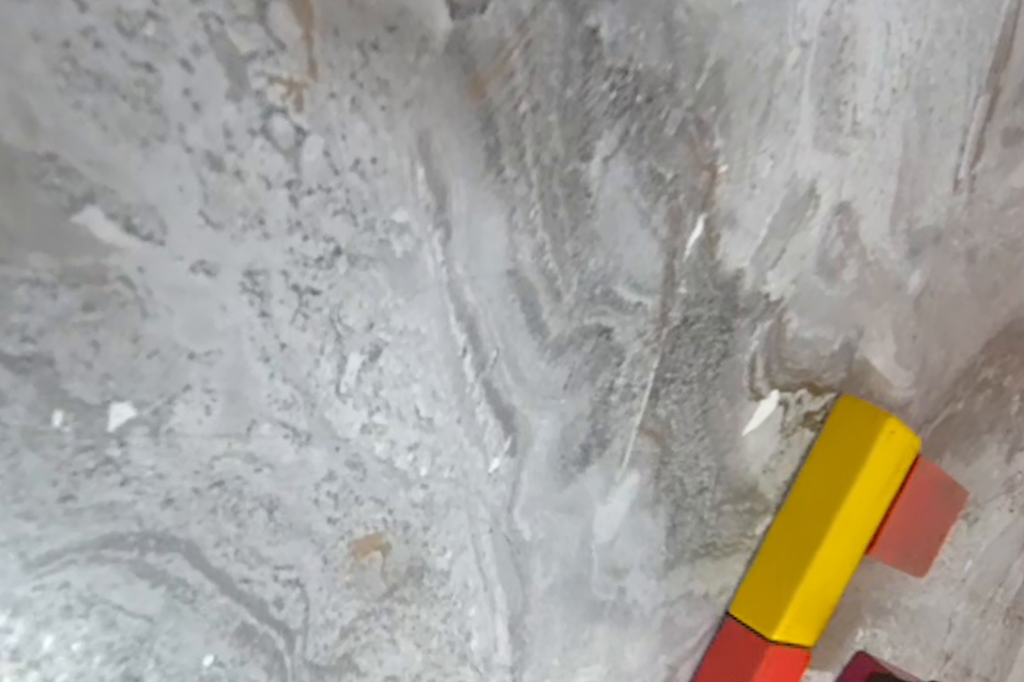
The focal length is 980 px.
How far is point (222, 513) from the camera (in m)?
0.130
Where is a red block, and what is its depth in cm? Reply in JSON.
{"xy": [748, 671], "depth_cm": 24.6}
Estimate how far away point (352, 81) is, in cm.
11.6
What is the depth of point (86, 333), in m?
0.107
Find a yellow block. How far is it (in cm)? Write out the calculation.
Position in the image: (865, 451)
Endpoints: (765, 636), (885, 412)
Span in pixels = √((885 − 765)² + (636 − 412)²) = 254 px
Physical span ≈ 5.9 cm
Distance = focal length × physical span / span in pixels = 980 × 5.9 / 254 = 22.8 cm
